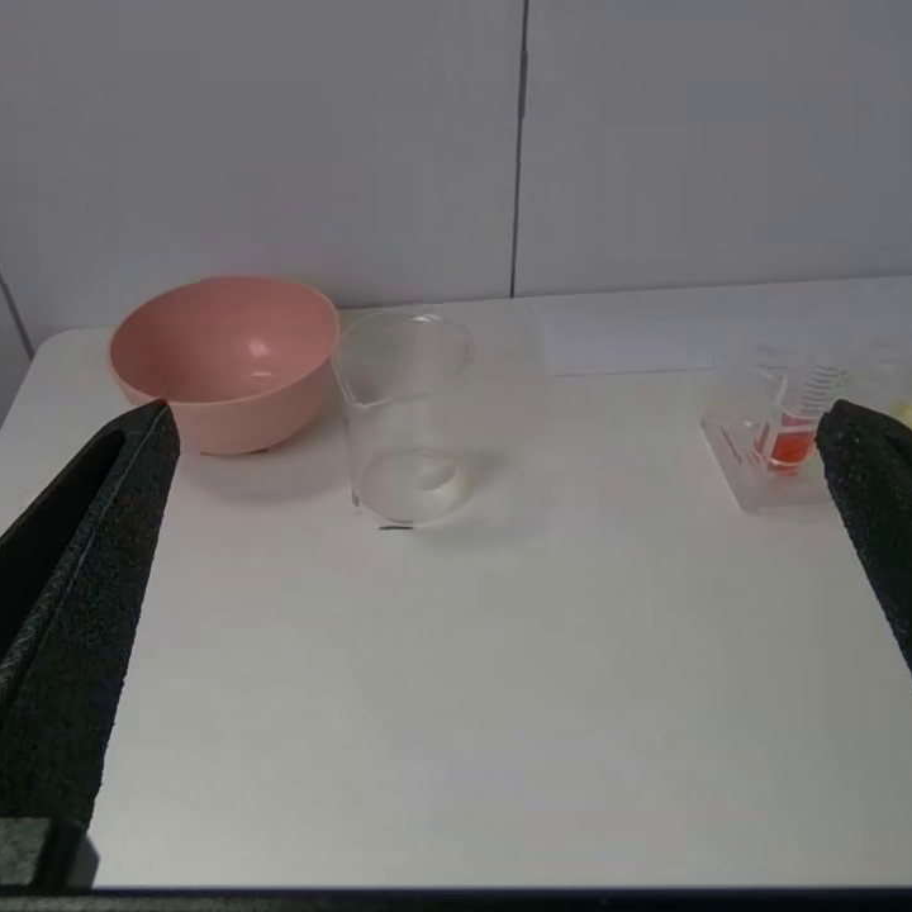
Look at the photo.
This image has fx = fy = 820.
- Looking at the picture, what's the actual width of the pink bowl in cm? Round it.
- ~14 centimeters
